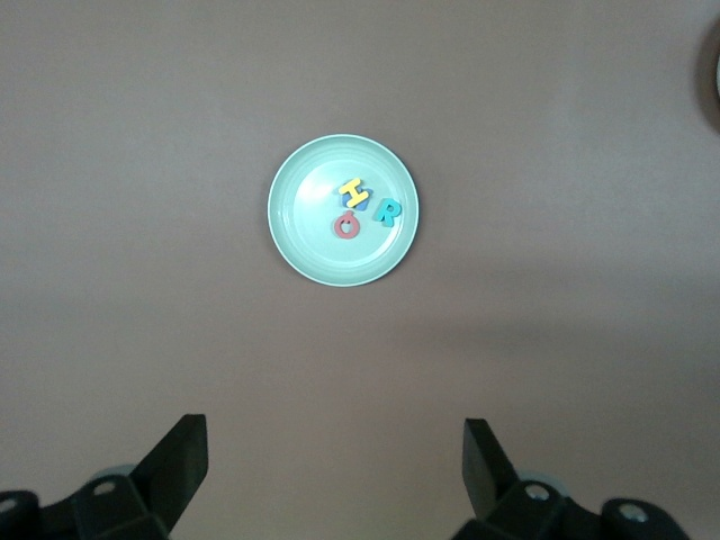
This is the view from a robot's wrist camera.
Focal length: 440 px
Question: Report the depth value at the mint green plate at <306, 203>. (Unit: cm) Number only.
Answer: 59.5

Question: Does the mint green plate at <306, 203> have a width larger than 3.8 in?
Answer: Yep.

